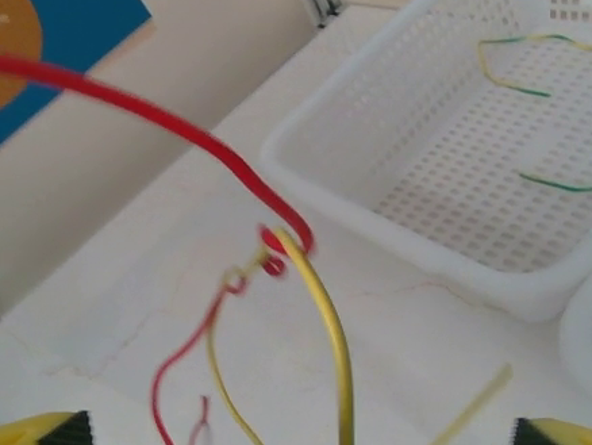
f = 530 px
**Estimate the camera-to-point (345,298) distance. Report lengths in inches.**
16.7 in

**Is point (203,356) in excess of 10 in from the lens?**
yes

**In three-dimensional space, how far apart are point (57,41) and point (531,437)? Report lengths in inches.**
26.7 in

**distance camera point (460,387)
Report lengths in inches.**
13.2 in

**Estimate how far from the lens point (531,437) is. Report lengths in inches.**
3.4 in

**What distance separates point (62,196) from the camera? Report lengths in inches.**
27.4 in

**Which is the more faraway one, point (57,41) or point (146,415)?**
point (57,41)

